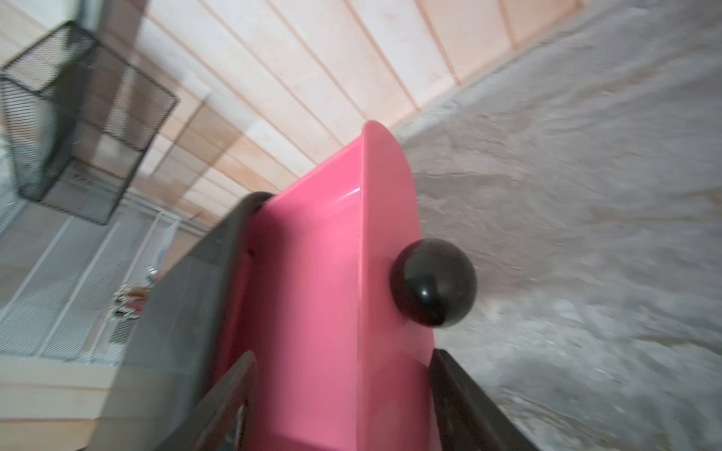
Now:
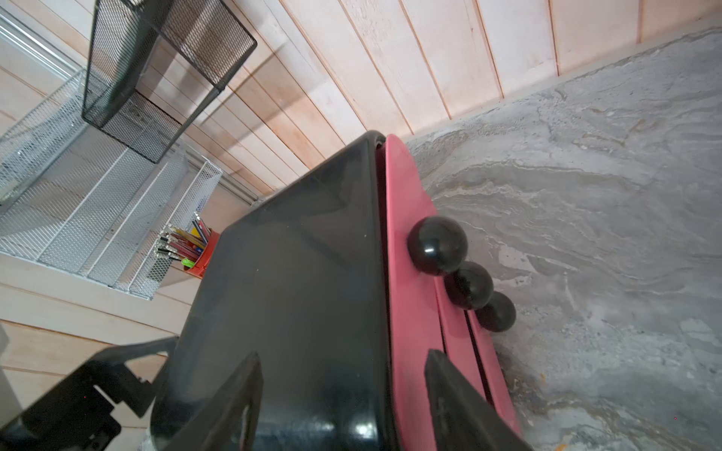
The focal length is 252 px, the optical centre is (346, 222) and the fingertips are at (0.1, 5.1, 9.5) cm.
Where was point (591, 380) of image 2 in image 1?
[493, 371]
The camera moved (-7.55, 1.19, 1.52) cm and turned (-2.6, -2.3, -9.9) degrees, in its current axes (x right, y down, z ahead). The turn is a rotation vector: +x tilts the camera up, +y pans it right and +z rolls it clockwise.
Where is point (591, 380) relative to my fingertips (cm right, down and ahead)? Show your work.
Same point in image 1: (493, 371)
Lens distortion: small
With the camera's turn undone = (493, 371) rotated by (2.6, 2.3, 9.9) degrees = (476, 383)
Disparity in x = 476 - 591 = -115 px
Pixels from centre = 476 - 346 = 130 px
Depth = (focal length · move right - pixels from centre · move ahead) / disparity = (252 · (-7.55) - 130 · 1.52) / (-115) = (-1902.6 - 197.6) / (-115) = -2100.2 / (-115) = 18.3 cm
Right of the camera ≈ 17.9 cm
Down from the camera ≈ 10.7 cm
Offset = (right, down, depth) - fingertips = (17.9, 10.7, 18.3) - (0.1, 5.1, 9.5) = (17.8, 5.6, 8.8) cm
Between the fingers? no
